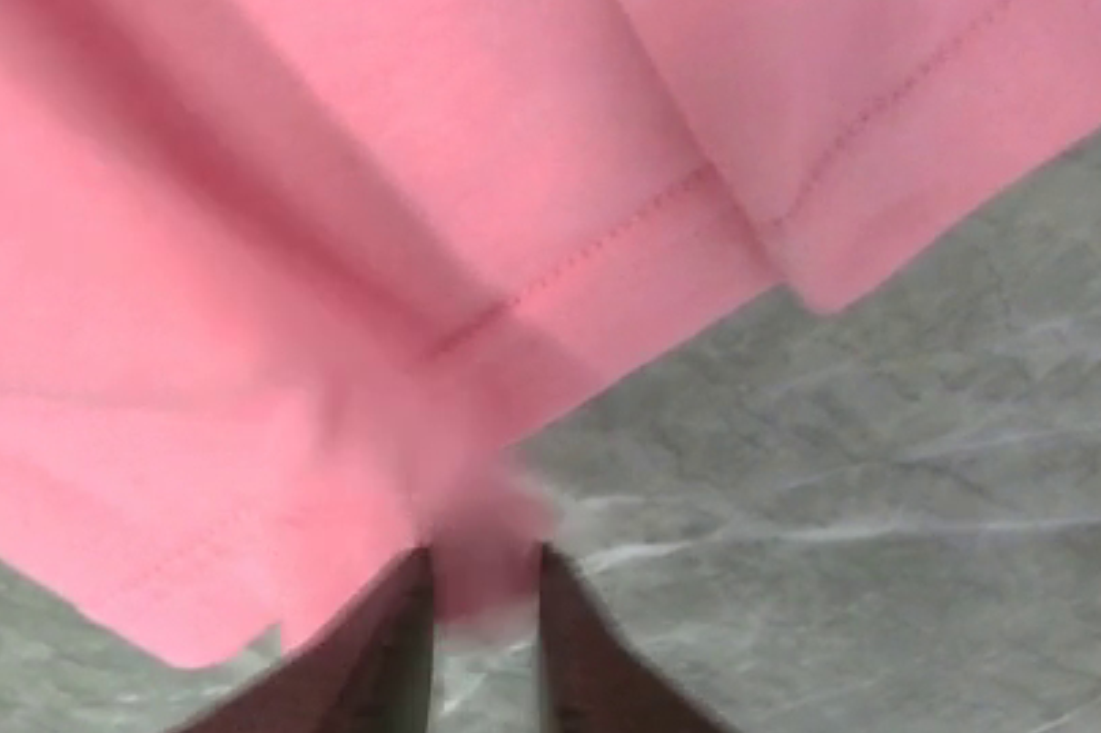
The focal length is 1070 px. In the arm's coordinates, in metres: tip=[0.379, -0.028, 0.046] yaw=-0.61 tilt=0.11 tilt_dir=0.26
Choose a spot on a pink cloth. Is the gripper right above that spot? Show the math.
Pink cloth: at (151, 175)
Spot straight below the gripper: (474, 434)
Error right in the picture ≈ -0.039 m
Error up in the picture ≈ 0.049 m
Picture right, in the arm's axes = (cos(yaw), sin(yaw)) = (cos(-0.61), sin(-0.61)) = (0.820, -0.573)
Picture up, in the arm's axes = (-sin(yaw), cos(yaw)) = (0.573, 0.820)
Move = error right × picture right + error up × picture up = -0.039 × (0.820, -0.573) + 0.049 × (0.573, 0.820) = (-0.004, 0.063) m
New position = tip + move = (0.379, -0.028) + (-0.004, 0.063) = (0.375, 0.035) m
Distance to move = √((-0.004)² + 0.063²) = 0.063 m
Lined up (within 0.02 m)? 0.063 ≥ 0.02, so no
